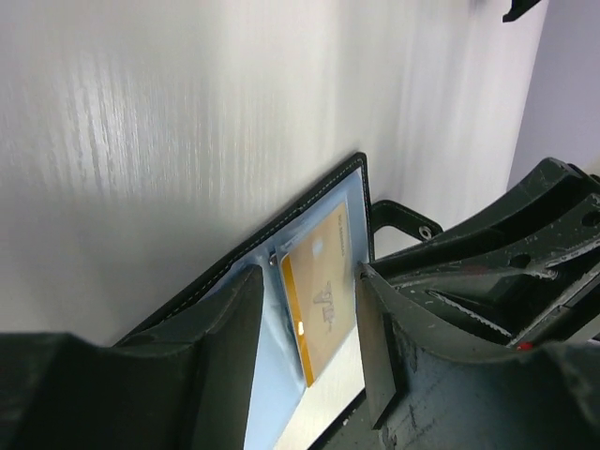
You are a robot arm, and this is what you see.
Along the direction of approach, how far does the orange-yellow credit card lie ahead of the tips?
About 0.7 inches, forward only.
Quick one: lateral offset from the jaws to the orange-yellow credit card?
0.2 inches to the right.
